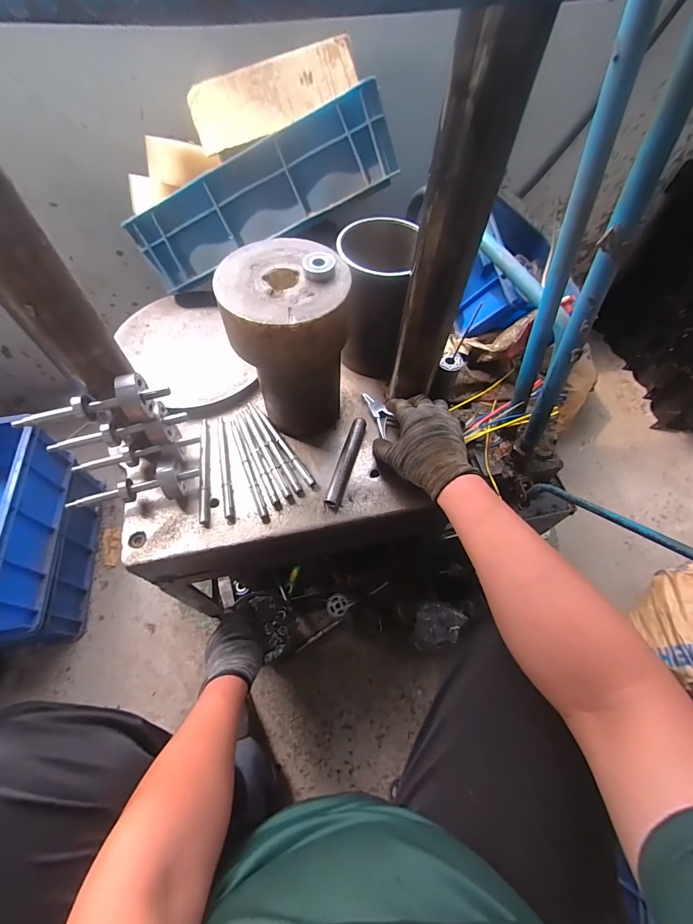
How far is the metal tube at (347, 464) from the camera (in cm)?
53.9
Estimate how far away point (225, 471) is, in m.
0.53
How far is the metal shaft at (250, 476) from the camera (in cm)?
53.2
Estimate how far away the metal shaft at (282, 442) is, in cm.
54.7
